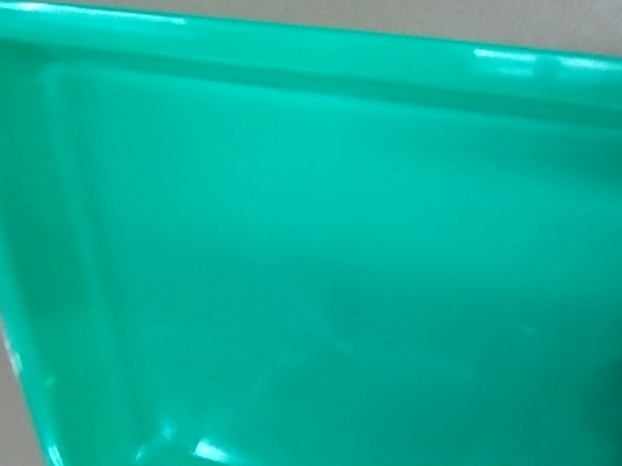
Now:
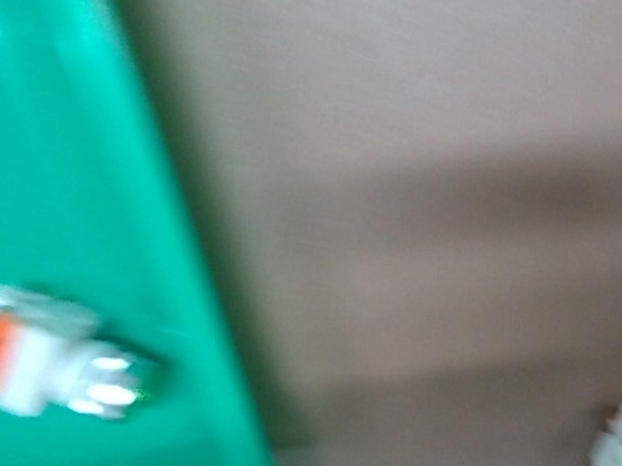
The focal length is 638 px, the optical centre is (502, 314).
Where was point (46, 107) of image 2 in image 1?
out of view
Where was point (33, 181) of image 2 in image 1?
[574, 320]
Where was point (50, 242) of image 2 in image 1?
[558, 368]
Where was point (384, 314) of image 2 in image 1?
out of view
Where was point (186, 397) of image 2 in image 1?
out of view
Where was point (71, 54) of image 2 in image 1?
out of view
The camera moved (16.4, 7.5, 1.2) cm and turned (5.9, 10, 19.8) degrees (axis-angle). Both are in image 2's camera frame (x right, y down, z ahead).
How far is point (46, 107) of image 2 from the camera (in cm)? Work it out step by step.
Same point in image 1: out of view, so can't triangulate
Estimated depth ≈ 22.6 cm
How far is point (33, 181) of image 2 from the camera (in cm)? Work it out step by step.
Same point in image 1: (574, 320)
Lens distortion: small
Corrected for the turn = (574, 320) rotated by (-5.9, -10, -19.8) degrees = (474, 379)
Disparity in x = 474 - 33 = 441 px
Pixels from centre = 474 - 502 = -28 px
Depth = (focal length · move right - pixels from centre · move ahead) / disparity = (638 · 16.4 - (-28) · 1.2) / 441 = (10463.2 - (-33.6)) / 441 = 10496.8 / 441 = 23.8 cm
